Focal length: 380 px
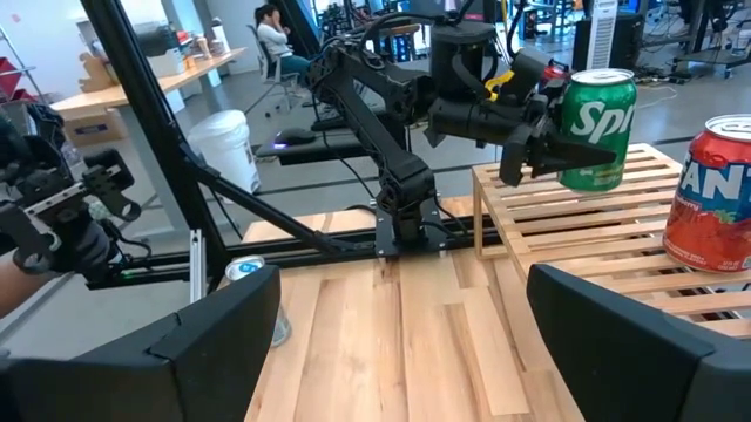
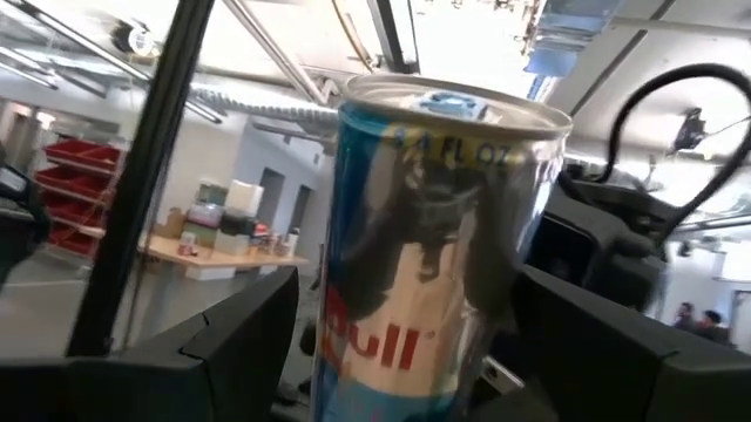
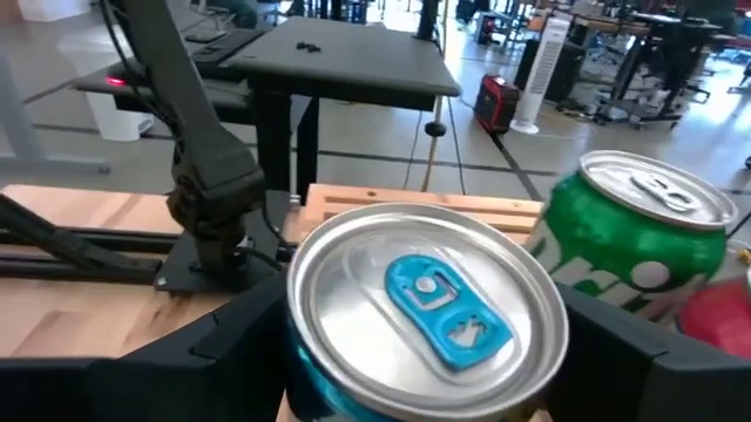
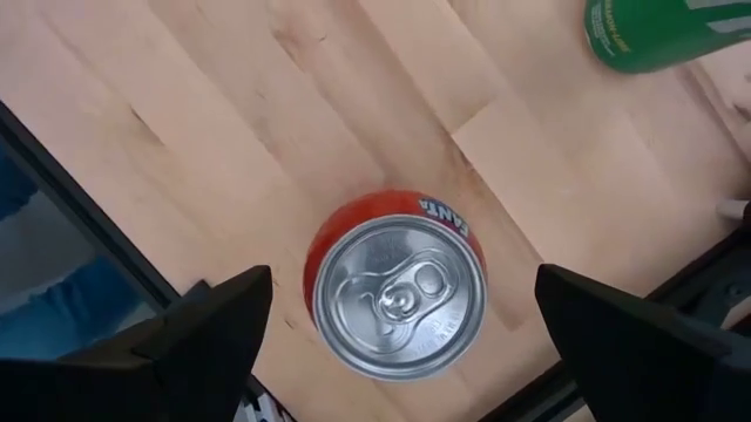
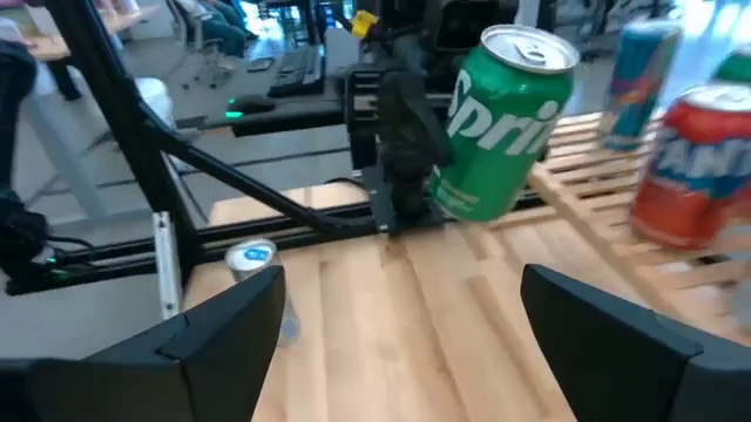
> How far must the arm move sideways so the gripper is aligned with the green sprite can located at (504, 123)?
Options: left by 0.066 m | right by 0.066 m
right by 0.066 m
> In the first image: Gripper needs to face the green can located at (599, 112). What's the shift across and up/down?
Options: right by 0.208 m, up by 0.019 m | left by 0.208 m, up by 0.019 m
right by 0.208 m, up by 0.019 m
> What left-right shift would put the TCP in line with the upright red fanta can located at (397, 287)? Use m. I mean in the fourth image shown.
left by 0.003 m
